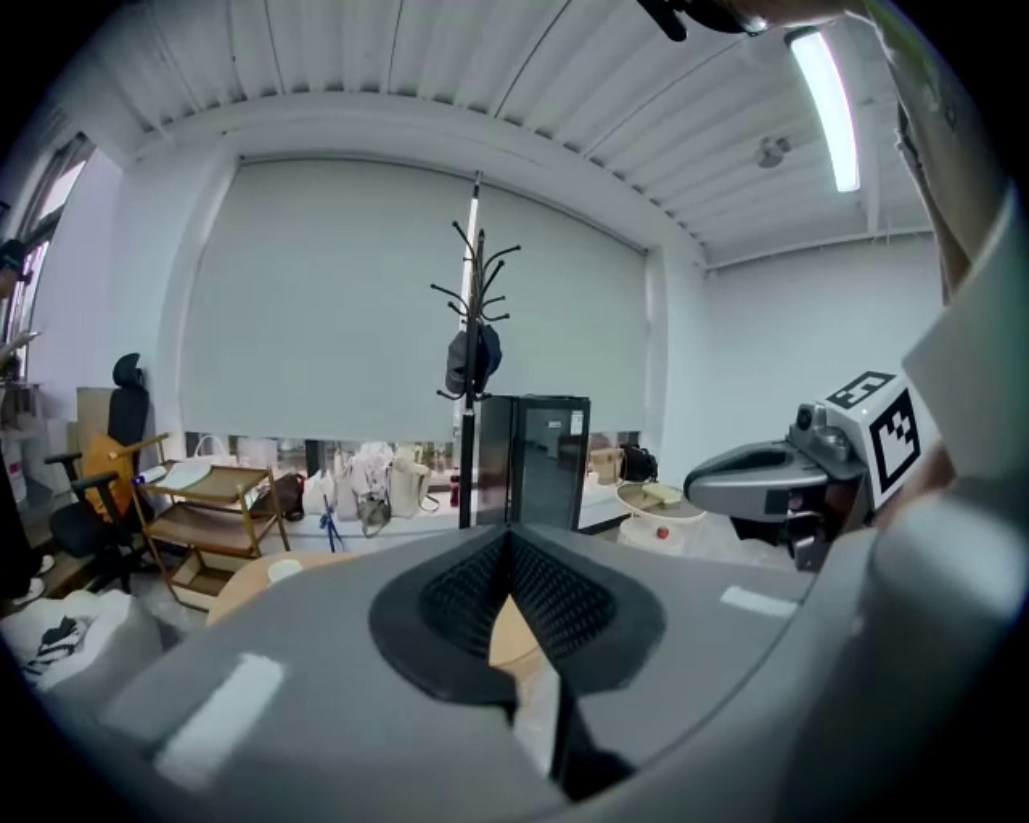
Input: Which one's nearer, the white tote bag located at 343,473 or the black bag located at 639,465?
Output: It looks like the white tote bag is nearer.
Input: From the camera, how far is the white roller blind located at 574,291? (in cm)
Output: Close to 173.6 cm.
